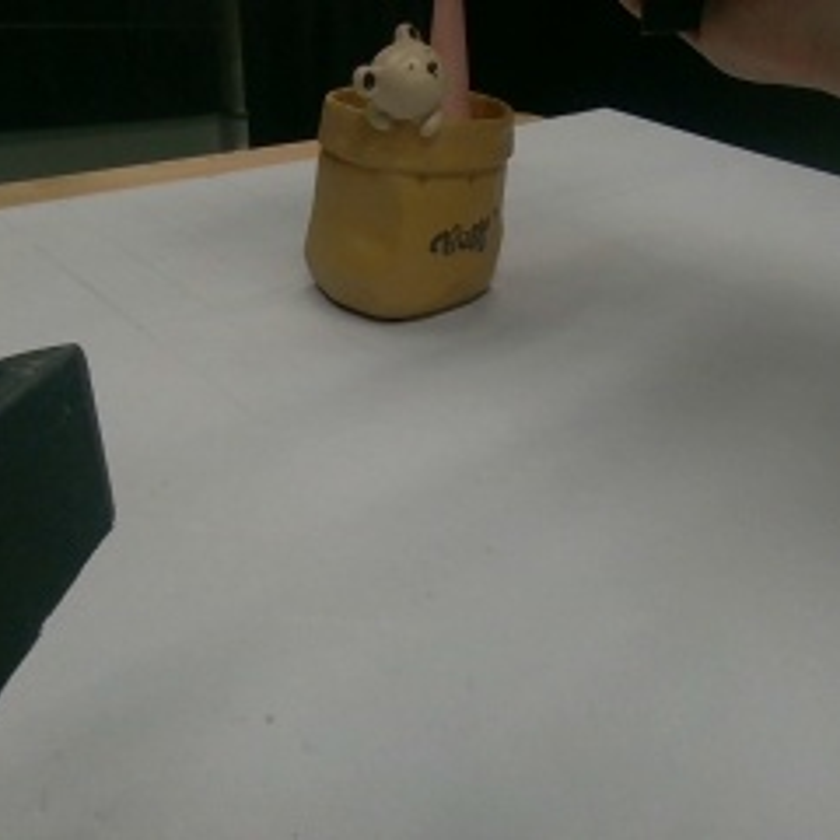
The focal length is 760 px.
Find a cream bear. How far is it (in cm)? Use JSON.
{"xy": [400, 82], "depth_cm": 25.8}
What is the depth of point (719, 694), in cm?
17.3
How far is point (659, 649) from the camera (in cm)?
18.3
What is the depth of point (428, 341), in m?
0.30
